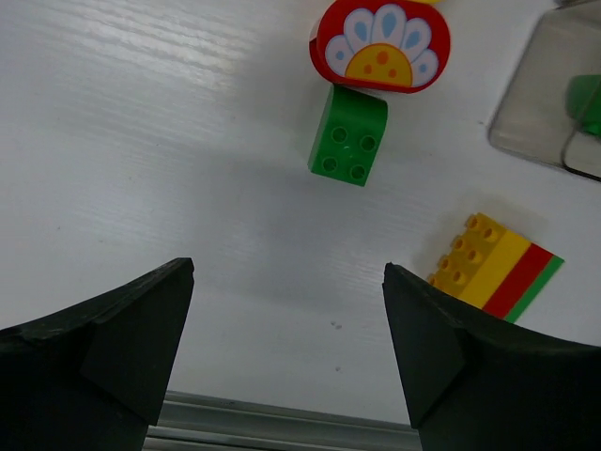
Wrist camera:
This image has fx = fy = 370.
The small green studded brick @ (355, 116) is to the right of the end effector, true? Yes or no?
Yes.
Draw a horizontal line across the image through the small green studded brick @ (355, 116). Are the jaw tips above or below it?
In the image, the jaw tips are below the small green studded brick @ (355, 116).
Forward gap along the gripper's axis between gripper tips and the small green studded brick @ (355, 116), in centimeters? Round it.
The small green studded brick @ (355, 116): 8cm.
